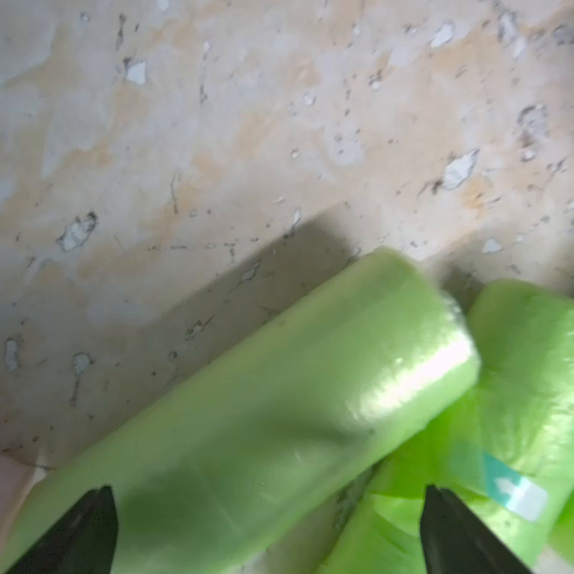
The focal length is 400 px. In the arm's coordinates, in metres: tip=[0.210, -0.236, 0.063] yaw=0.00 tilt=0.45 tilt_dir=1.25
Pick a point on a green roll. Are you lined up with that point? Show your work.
Green roll: pixel (249, 406)
Going straight down, the gripper lands at: (271, 491)
Offset right in the picture ≈ -0.006 m
Offset up in the picture ≈ 0.020 m
Picture right, in the arm's axes = (cos(yaw), sin(yaw)) = (cos(0.00), sin(0.00)) = (1.000, 0.000)
Picture up, in the arm's axes = (-sin(yaw), cos(yaw)) = (0.000, 1.000)
Move = offset right × picture right + offset up × picture up = -0.006 × (1.000, 0.000) + 0.020 × (0.000, 1.000) = (-0.006, 0.020) m
New position = tip + move = (0.210, -0.236) + (-0.006, 0.020) = (0.204, -0.216) m
Distance to move = √((-0.006)² + 0.020²) = 0.021 m
Lined up (within 0.02 m)? 0.021 ≥ 0.02, so no
